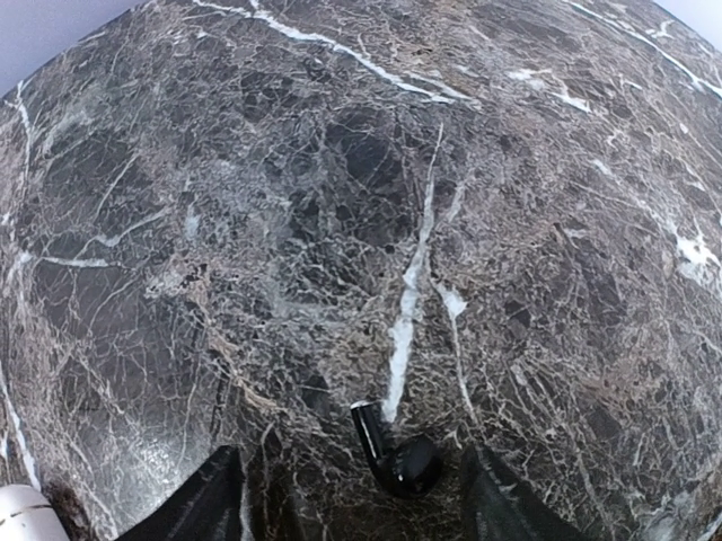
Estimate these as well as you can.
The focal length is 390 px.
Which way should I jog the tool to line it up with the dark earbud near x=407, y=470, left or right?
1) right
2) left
1) right

